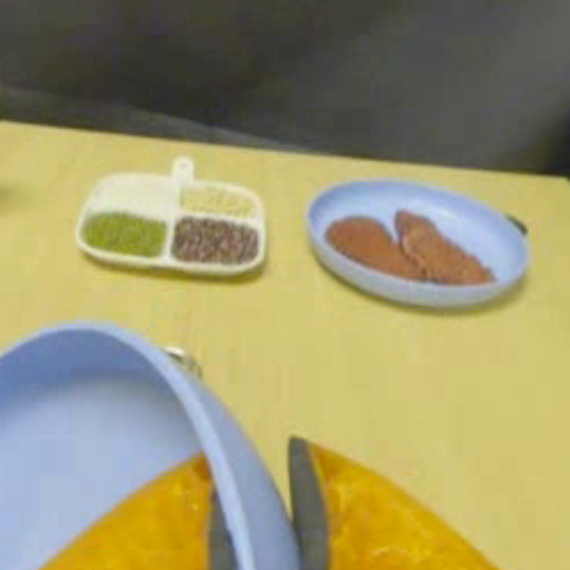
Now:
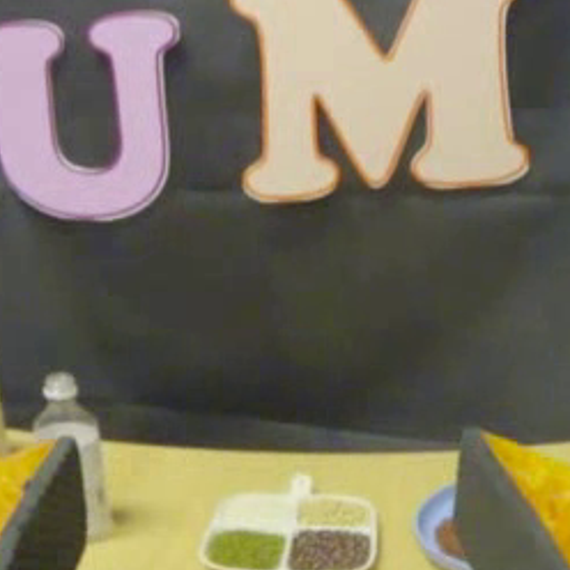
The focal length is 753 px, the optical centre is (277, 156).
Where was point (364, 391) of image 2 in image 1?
[244, 89]
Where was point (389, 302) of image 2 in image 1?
out of view
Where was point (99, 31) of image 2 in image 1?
out of view
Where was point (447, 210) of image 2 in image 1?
out of view
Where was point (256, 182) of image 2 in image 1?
out of view
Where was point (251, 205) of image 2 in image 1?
out of view
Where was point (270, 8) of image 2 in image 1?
out of view
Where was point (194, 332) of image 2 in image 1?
[73, 11]
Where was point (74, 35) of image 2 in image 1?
out of view
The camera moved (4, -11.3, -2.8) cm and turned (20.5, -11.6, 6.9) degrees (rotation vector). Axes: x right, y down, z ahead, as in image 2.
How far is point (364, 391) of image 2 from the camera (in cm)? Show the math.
Same point in image 1: (244, 89)
Lens distortion: too large to triangulate
Depth by eye ~ 87.4 cm
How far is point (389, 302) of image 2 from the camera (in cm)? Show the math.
Same point in image 1: out of view, so can't triangulate
Depth by eye ~ 86.8 cm
